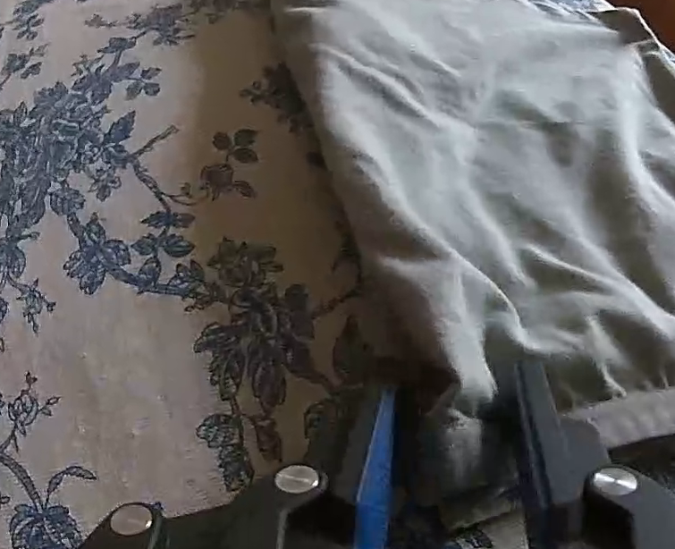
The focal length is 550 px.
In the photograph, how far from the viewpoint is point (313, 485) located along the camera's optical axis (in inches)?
3.15

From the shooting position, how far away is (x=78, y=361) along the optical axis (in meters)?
0.127

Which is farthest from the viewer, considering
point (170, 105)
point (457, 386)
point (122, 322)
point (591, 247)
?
point (170, 105)

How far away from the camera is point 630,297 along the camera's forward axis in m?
0.145

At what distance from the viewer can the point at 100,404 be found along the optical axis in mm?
121

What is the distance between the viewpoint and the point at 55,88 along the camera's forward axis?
0.194 m

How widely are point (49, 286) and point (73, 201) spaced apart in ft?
0.106

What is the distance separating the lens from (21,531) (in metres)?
0.098

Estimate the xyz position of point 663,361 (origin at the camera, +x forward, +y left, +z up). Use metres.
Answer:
(0.132, -0.088, -0.025)

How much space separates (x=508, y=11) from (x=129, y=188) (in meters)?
0.227

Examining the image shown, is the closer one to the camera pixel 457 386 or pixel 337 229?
pixel 457 386

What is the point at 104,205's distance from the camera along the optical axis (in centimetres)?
15.9

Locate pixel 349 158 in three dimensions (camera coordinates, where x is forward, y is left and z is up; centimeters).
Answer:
(15.7, -0.3, 3.3)

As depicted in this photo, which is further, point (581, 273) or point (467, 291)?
point (581, 273)

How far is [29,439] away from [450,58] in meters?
0.209

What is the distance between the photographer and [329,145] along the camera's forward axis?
16.3 centimetres

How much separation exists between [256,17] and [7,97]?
0.396ft

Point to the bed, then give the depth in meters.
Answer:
(23, 271), 0.141 meters
